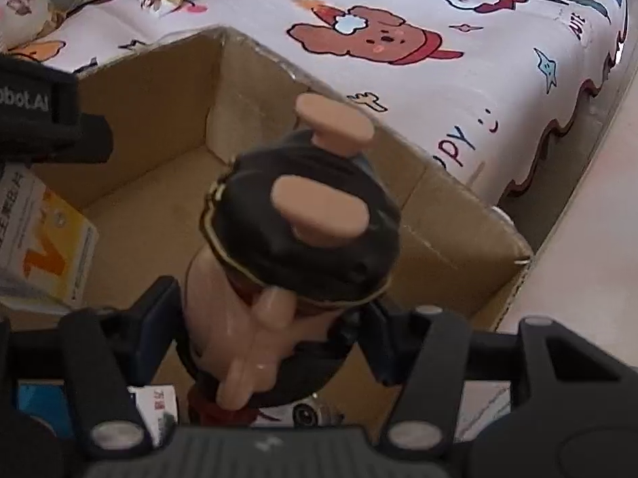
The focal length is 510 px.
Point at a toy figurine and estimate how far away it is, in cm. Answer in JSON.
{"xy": [304, 222], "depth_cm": 9.2}
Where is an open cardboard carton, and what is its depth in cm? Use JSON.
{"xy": [435, 175], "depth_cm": 22.8}
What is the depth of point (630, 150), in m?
0.360
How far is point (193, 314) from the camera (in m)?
0.109
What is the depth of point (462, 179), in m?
0.497
